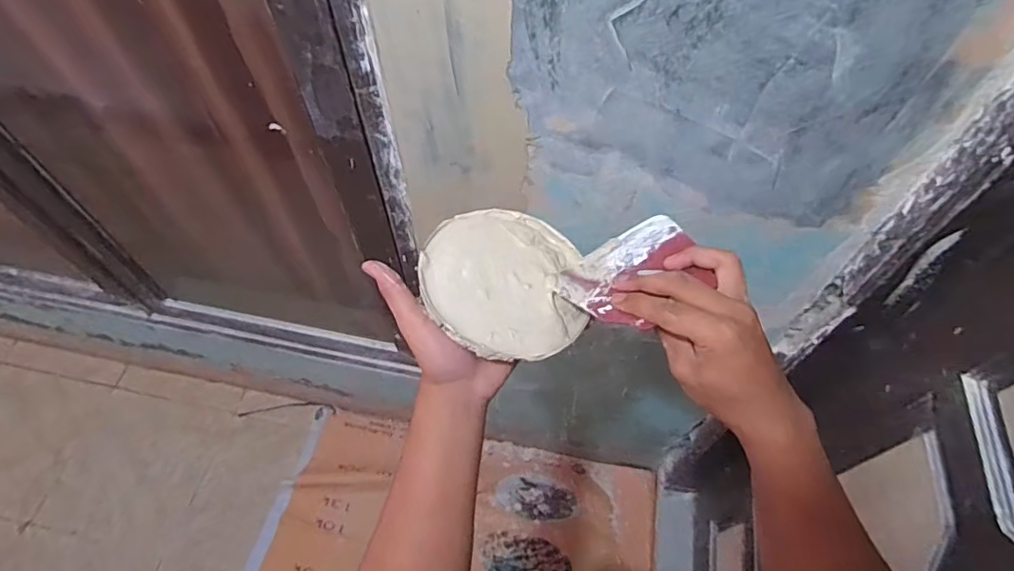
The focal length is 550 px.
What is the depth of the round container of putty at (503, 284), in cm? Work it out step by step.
Endpoints: (418, 259), (582, 258)
Real size ≈ 14.2 cm
Size in the image = sqrt((582 - 418)^2 + (259 - 258)^2) = 164 px
Depth = focal length * real size / size in the image = 550 * 14.2 / 164 = 47.6 cm
